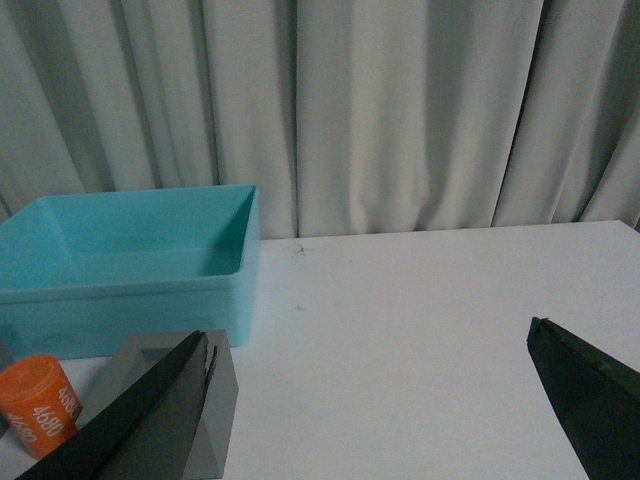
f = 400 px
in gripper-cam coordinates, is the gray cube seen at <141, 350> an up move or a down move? To point straight at the gray cube seen at <141, 350>, the robot's hand shifts in its camera picture down.
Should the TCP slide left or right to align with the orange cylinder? In this image, the orange cylinder sits on the gripper's left.
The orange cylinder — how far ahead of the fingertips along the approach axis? The forward offset of the orange cylinder from the gripper's fingertips along the tool axis is 12.5 centimetres.
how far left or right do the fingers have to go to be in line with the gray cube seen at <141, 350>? Seen from the wrist camera, the gray cube seen at <141, 350> is offset from the fingertips by 16.3 centimetres left.
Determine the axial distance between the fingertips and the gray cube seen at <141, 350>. The remaining forward travel before the fingers are even with the gray cube seen at <141, 350> is 17.4 centimetres.
